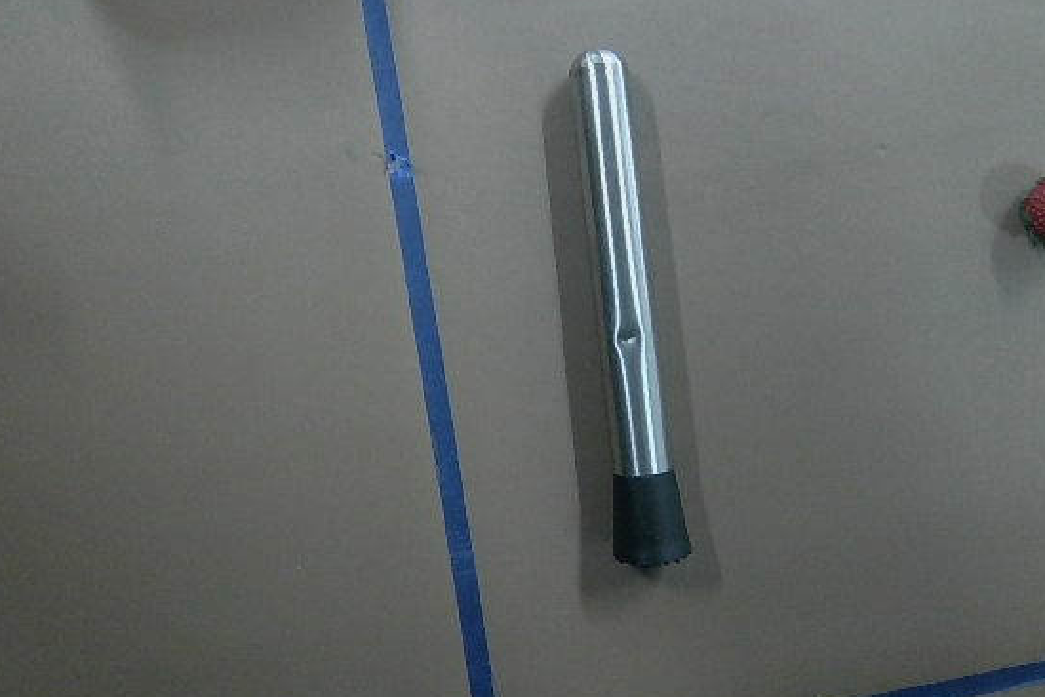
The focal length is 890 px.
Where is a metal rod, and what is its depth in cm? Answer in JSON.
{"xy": [625, 324], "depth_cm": 35.5}
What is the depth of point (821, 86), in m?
0.380
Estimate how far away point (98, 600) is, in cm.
36.0
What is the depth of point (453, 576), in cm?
37.0
